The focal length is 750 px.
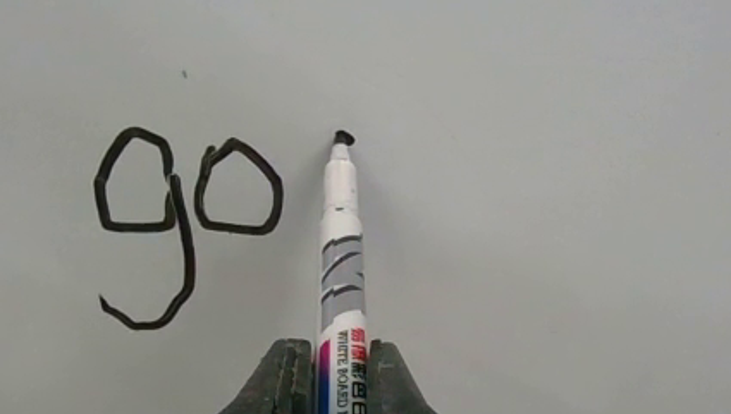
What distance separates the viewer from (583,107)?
19.9cm

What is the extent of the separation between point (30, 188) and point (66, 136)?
1.8 cm

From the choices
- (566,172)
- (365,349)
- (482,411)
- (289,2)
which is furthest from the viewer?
(482,411)

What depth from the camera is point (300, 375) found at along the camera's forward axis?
0.401 feet

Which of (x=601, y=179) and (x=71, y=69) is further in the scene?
(x=601, y=179)

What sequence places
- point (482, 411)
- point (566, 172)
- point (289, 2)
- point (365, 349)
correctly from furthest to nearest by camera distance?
1. point (482, 411)
2. point (566, 172)
3. point (289, 2)
4. point (365, 349)

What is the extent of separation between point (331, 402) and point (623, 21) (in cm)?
12.6

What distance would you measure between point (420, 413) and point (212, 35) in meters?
0.12

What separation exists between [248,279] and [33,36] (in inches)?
3.23

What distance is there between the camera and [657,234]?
0.22 meters

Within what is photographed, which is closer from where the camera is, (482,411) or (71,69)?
(71,69)

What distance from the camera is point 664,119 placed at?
0.20m

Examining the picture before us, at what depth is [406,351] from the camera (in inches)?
8.95

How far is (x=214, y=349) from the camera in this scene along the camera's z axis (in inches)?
8.68

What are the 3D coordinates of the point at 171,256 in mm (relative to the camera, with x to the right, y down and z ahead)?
(-54, 14, 206)

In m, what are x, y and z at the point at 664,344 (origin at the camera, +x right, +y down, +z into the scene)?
(0.096, 0.044, 0.237)

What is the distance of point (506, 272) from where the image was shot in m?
0.22

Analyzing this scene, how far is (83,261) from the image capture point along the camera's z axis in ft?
0.67

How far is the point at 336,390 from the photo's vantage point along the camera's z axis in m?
0.13

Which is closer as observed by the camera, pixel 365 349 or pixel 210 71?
pixel 365 349

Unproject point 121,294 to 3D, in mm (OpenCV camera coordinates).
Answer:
(-69, 25, 209)

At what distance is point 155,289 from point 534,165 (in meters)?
0.11
